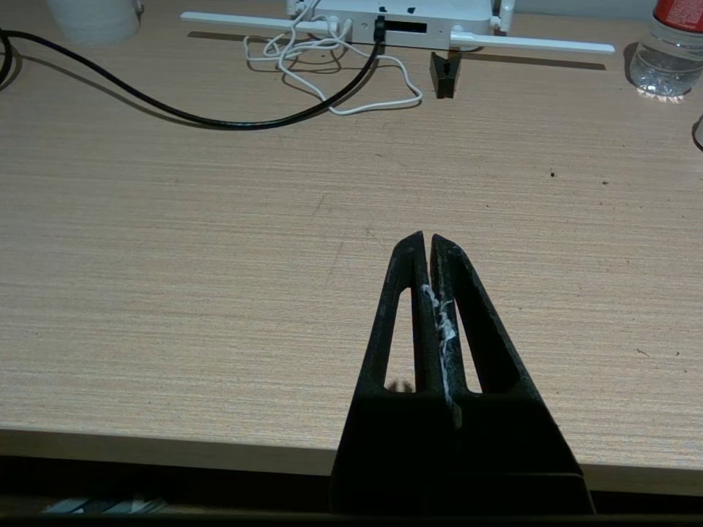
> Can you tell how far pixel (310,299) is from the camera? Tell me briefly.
About 307 mm from the camera.
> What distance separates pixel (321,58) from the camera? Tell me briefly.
Somewhere near 516 mm.
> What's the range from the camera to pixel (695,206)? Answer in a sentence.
It's 364 mm away.
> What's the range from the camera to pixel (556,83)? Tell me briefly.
494 mm or so.
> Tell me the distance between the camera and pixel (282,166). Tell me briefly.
Depth: 401 mm.
